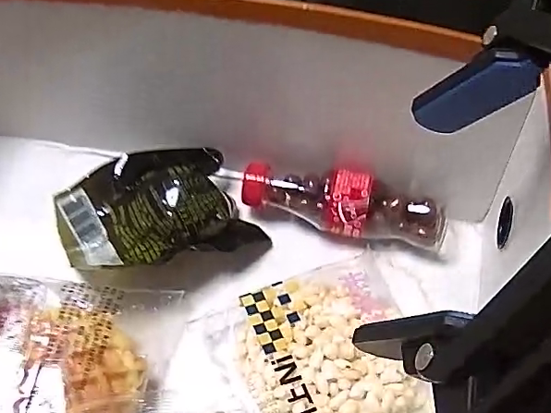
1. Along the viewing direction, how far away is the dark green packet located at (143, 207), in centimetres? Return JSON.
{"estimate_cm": 32.5}
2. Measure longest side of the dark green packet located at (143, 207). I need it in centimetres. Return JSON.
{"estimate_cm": 8.7}
